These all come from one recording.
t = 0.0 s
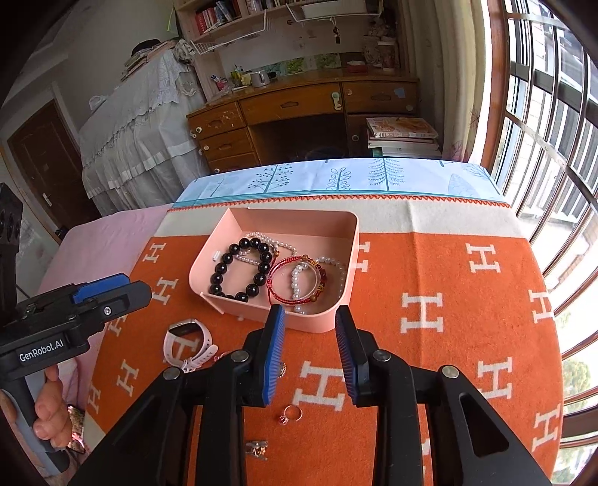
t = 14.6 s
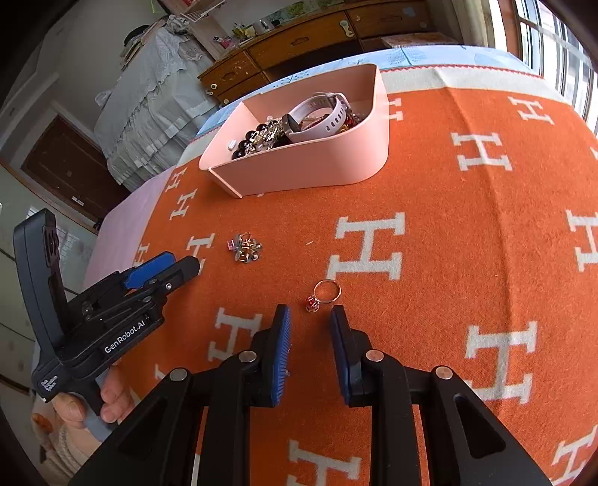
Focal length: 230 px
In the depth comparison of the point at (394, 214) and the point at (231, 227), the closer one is the point at (394, 214).
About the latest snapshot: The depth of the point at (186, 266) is 174 millimeters.
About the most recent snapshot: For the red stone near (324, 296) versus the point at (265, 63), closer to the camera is the red stone near (324, 296).
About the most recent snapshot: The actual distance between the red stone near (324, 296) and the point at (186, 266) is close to 119 millimeters.
